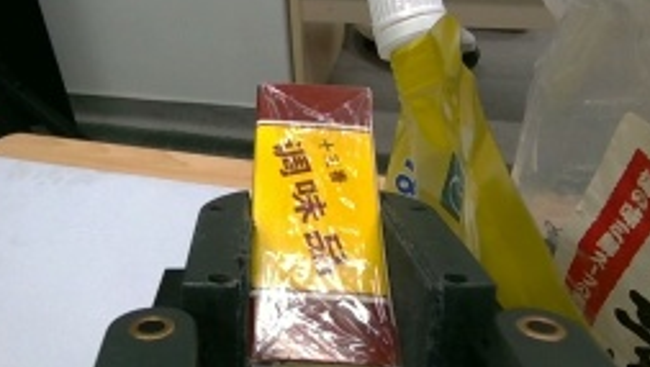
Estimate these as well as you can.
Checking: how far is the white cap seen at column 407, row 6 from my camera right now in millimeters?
152 millimetres
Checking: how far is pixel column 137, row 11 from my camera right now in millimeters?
1438 millimetres
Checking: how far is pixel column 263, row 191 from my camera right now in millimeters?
101 millimetres
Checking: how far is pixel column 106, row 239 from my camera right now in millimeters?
385 millimetres
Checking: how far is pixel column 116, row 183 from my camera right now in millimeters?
435 millimetres
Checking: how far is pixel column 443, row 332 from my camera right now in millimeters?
76 millimetres
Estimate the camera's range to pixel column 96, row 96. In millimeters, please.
1643 millimetres
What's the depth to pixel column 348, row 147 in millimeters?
117 millimetres
